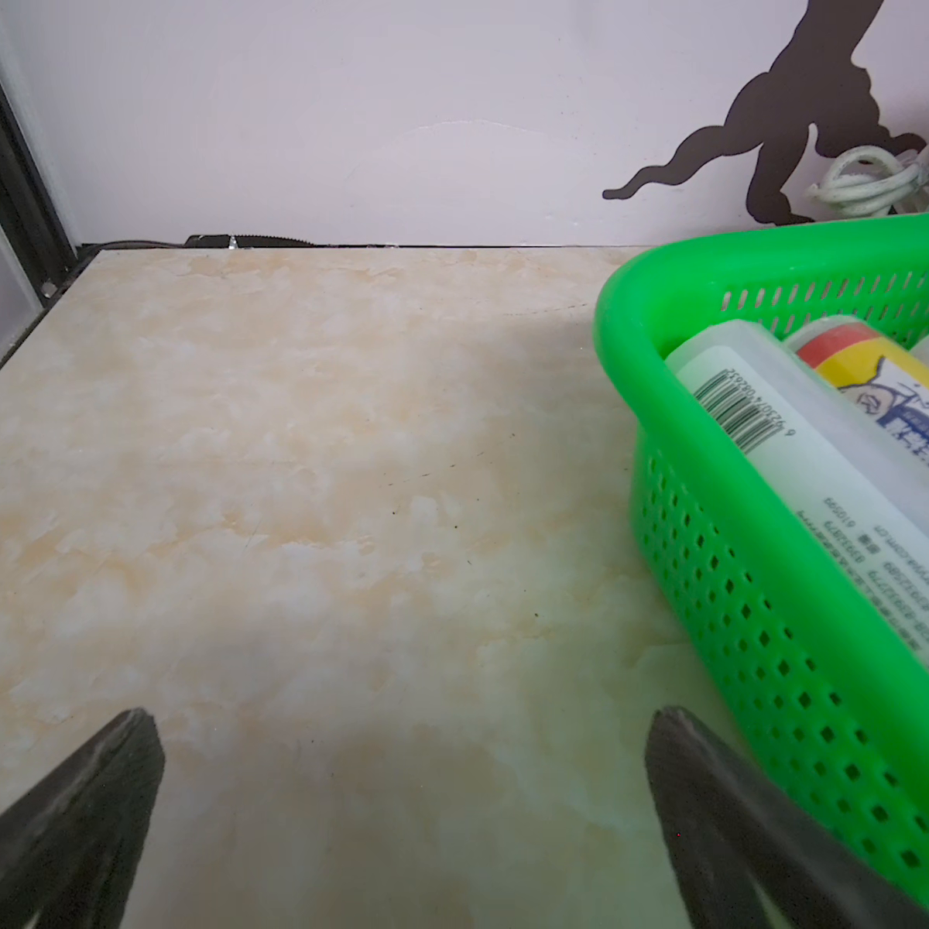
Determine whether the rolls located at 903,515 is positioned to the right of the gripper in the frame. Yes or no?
Yes.

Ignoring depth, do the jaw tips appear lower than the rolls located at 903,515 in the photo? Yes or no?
Yes.

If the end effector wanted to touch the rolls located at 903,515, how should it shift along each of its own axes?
11.7 cm right, 2.0 cm up, 3.8 cm forward.

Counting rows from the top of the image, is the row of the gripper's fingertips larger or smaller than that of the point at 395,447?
Larger.

